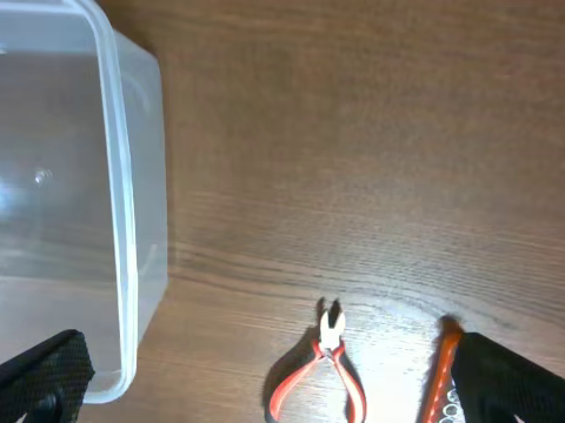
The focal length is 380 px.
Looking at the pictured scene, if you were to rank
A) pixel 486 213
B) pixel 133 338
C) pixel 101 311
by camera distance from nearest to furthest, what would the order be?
1. pixel 133 338
2. pixel 486 213
3. pixel 101 311

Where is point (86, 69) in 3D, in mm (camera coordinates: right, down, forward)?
(-124, -90, 236)

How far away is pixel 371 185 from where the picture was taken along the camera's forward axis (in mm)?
255

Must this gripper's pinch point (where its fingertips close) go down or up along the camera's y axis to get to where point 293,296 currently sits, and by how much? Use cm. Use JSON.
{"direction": "down", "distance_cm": 2.7}

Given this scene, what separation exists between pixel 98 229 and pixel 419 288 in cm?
23.2

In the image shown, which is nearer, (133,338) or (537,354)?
(133,338)

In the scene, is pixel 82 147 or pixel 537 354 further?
pixel 537 354

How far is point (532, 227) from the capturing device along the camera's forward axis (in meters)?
0.263

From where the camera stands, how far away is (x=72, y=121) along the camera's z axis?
244 millimetres

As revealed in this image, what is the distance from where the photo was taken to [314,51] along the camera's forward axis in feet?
0.765

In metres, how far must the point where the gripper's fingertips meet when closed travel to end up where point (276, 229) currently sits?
0.171

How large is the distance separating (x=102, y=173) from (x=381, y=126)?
187mm

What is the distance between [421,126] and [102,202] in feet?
0.717

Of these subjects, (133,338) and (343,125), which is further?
(343,125)

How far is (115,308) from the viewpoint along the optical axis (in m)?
0.281

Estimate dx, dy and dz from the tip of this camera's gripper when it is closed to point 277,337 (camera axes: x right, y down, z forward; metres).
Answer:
(0.000, 0.060, 0.192)

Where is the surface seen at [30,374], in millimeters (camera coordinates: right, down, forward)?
(-49, 31, 71)

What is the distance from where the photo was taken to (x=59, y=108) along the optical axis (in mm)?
242

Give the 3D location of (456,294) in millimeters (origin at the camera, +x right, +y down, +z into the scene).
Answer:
(124, 59, 277)

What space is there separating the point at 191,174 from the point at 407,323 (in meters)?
0.189

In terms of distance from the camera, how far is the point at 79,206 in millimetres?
260

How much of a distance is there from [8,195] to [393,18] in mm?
280

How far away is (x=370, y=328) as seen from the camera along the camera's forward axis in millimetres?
285

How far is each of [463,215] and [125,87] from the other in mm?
221

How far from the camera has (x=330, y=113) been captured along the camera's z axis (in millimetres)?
243

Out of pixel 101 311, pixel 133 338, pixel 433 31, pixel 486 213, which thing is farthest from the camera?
pixel 101 311

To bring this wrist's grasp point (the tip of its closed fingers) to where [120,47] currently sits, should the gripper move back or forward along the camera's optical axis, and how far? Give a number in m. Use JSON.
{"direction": "forward", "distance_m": 0.061}
